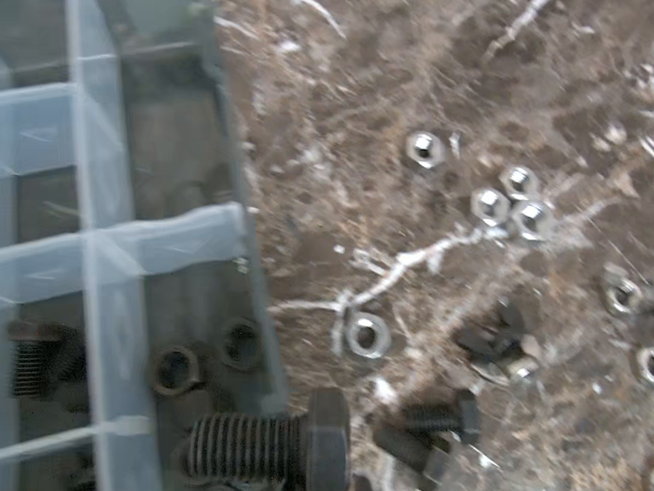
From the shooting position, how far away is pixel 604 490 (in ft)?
0.650

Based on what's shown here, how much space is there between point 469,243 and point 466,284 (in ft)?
0.079

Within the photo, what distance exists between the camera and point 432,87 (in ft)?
0.912

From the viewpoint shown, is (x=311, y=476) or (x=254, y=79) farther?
(x=254, y=79)

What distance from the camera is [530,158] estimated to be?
0.865 feet

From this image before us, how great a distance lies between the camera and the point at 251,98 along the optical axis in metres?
0.266

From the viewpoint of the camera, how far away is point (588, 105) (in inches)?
11.06

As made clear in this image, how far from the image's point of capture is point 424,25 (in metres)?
0.297

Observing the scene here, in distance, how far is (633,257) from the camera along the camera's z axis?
0.244m

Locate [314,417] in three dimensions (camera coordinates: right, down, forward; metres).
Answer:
(-0.003, 0.034, 0.084)

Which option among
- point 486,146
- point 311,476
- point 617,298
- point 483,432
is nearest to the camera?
point 311,476

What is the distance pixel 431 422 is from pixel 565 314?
0.333 ft

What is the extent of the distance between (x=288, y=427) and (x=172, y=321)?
14.3 centimetres

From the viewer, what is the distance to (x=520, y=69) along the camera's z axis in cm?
28.8

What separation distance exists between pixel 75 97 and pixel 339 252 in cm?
14.6

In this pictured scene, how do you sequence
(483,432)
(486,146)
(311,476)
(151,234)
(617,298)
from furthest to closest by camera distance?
(486,146) → (617,298) → (483,432) → (151,234) → (311,476)

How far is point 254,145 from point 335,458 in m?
0.205

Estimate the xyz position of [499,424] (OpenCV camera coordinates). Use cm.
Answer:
(8.9, 8.7, 20.6)

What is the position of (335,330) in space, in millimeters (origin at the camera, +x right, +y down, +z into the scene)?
(4, 43, 218)

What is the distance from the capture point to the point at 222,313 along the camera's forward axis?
0.214 meters

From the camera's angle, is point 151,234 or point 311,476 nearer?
point 311,476

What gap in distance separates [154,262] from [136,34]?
0.474 feet

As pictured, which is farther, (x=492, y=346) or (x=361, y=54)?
(x=361, y=54)
